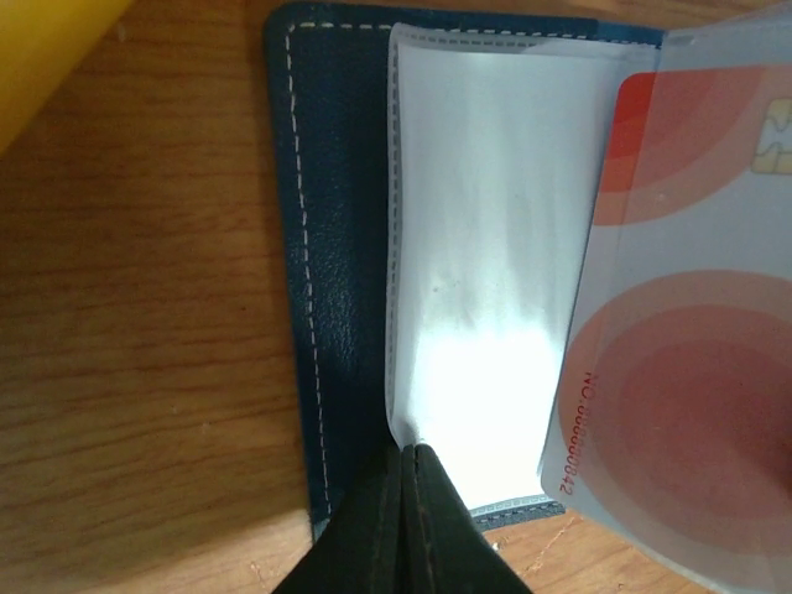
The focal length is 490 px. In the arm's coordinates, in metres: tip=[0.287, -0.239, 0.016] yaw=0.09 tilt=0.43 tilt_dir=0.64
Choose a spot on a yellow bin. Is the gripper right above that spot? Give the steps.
Yellow bin: at (47, 36)
Where the gripper would land: (394, 469)
Error right in the image ≈ -0.049 m
Error up in the image ≈ 0.076 m
Image right, in the arm's axes = (cos(yaw), sin(yaw)) = (cos(0.09), sin(0.09)) = (0.996, 0.090)
Image up, in the arm's axes = (-sin(yaw), cos(yaw)) = (-0.090, 0.996)
Move = error right × image right + error up × image up = -0.049 × (0.996, 0.090) + 0.076 × (-0.090, 0.996) = (-0.056, 0.071) m
New position = tip + move = (0.287, -0.239) + (-0.056, 0.071) = (0.231, -0.168) m
Distance to move = √((-0.056)² + 0.071²) = 0.090 m
Lined up (within 0.02 m)? 0.090 ≥ 0.02, so no
